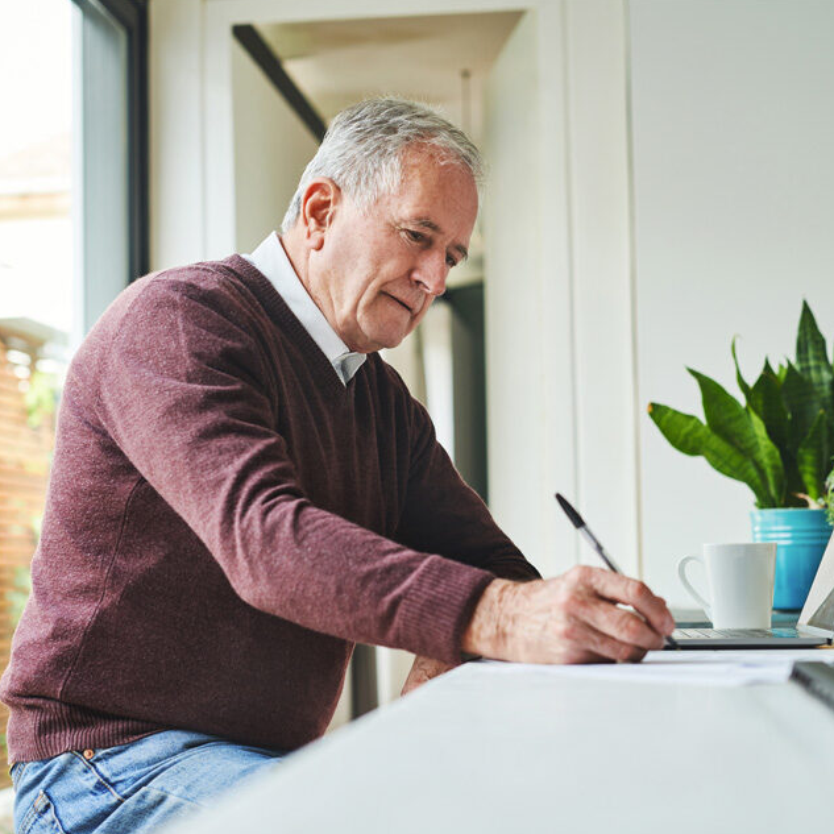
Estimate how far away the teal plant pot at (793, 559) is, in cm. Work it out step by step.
Edges: (791, 507), (791, 611)
Real span ≈ 15.8 cm
Span in the image = 611 - 507 = 104 px
Focal length ≈ 1120 px
Depth = focal length × real span / span in the image = 1120 × 15.8 / 104 = 170.2 cm
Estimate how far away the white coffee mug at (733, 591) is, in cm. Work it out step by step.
Edges: (677, 573), (775, 573)
Real span ≈ 11.4 cm
Span in the image = 775 - 677 = 98 px
Depth = focal length × real span / span in the image = 1120 × 11.4 / 98 = 130.3 cm
